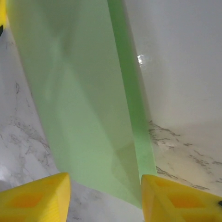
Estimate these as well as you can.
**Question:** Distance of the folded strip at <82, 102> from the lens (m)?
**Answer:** 0.114m.

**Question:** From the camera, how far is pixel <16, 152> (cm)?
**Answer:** 23.0cm.

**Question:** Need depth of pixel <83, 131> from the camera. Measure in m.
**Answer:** 0.123m.

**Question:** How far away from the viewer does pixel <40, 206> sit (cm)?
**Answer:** 6.0cm.

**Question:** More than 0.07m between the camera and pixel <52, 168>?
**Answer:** Yes.

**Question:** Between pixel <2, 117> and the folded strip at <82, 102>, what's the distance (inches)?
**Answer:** 6.1in.

